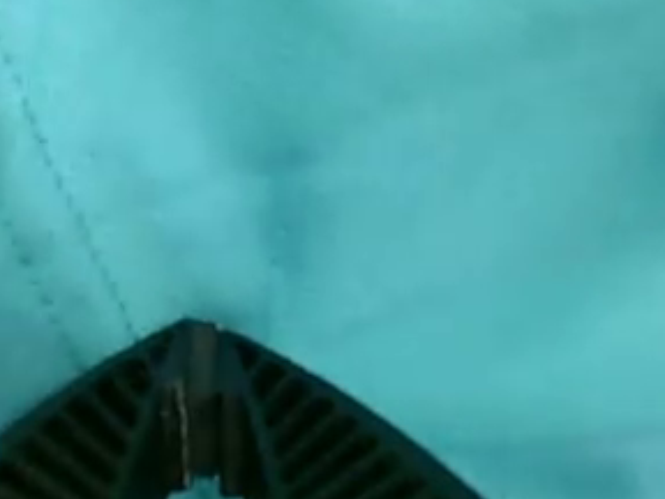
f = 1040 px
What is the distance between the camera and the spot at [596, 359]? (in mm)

I'd estimate 123 mm.

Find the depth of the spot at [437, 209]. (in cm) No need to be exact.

The depth is 12 cm.

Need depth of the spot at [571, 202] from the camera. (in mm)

About 118 mm from the camera.

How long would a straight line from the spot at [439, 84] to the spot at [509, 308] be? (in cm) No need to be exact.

Estimated: 3 cm.

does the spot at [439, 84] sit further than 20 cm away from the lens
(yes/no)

No

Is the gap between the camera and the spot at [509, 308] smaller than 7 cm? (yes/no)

No

